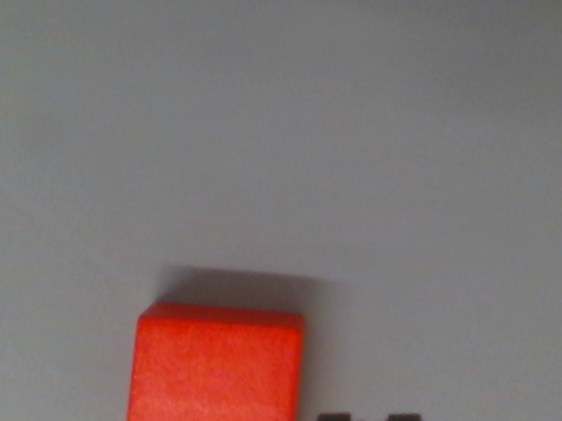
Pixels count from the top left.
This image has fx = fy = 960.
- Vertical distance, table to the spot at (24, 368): 0 mm.
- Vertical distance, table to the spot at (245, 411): 21 mm.
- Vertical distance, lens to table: 282 mm.
